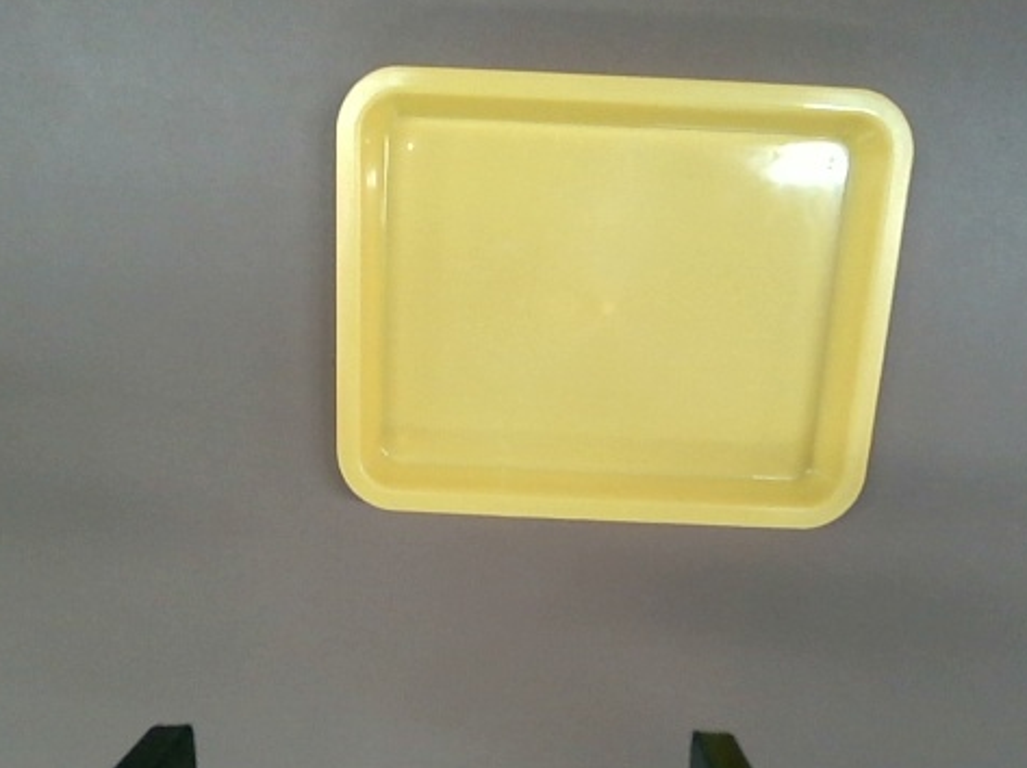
**Question:** Would the yellow tray located at (615, 287) go between two walls 55 centimeters apart? Reply YES or NO.
**Answer:** YES

**Question:** Compute the depth of the yellow tray located at (615, 287) in camera coordinates. A rough figure will do. Tell me briefly.
**Answer:** Depth: 53 centimeters.

